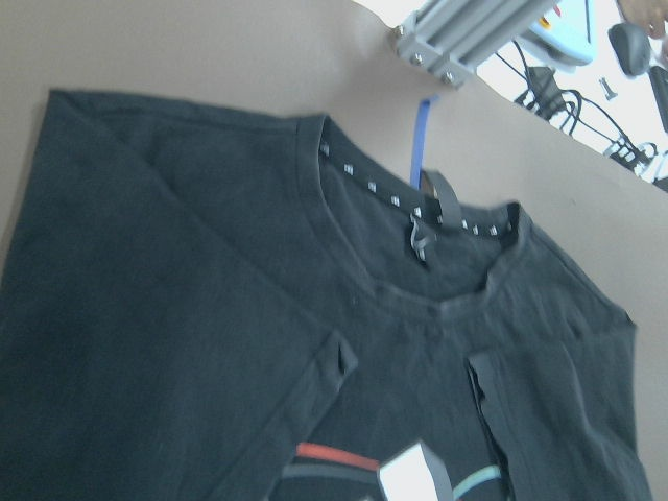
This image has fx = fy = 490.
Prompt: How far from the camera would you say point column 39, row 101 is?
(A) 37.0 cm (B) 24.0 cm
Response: B

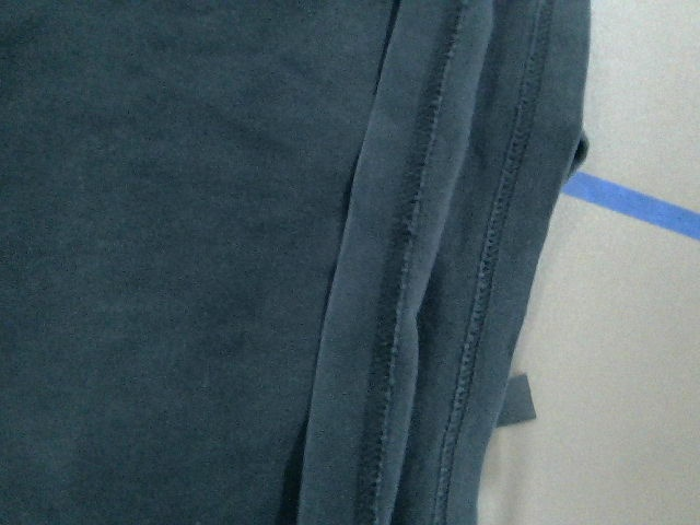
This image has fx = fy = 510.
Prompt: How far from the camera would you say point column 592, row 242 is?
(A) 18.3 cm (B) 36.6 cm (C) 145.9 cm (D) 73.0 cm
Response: A

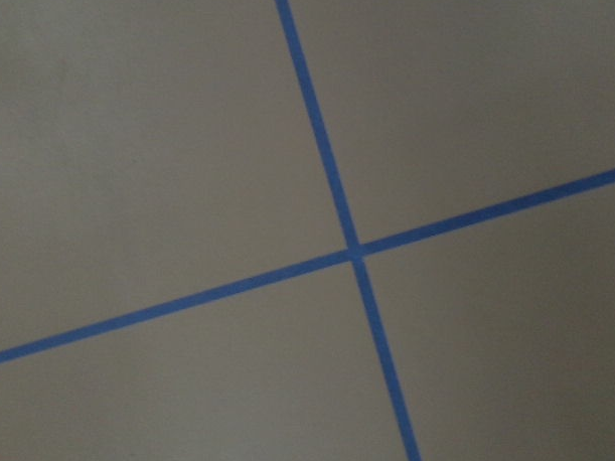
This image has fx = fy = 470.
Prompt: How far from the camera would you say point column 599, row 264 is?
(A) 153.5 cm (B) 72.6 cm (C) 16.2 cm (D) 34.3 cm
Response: D

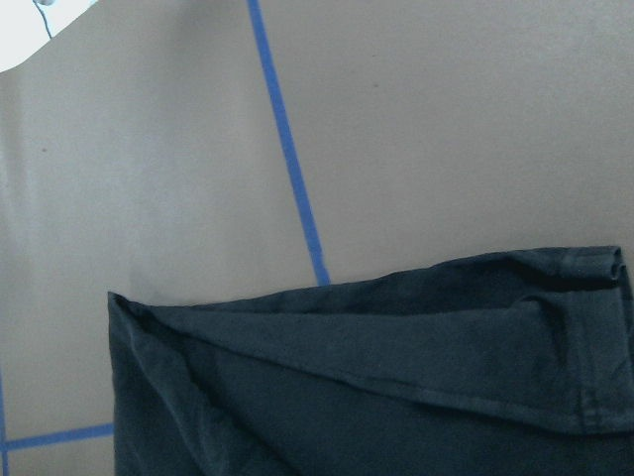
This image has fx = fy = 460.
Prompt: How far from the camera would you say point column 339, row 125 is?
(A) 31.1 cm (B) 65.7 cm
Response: A

